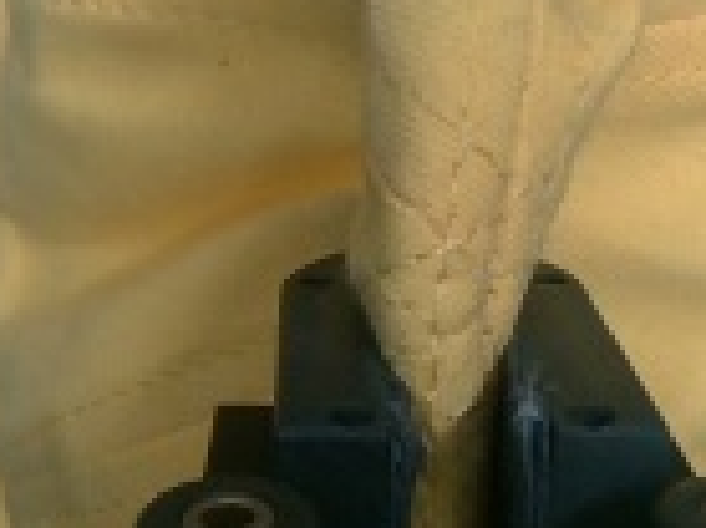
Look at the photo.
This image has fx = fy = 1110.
Q1. From where the camera stands, is the spot at pixel (241, 159) or the hat seen at (388, 83) closer?
A1. the hat seen at (388, 83)

Q2. Please report the distance between the lens and the spot at pixel (556, 307).
A2. around 10.1 centimetres

Q3. From this vantage point, how far off is the spot at pixel (342, 429)?
A3. around 8.0 centimetres

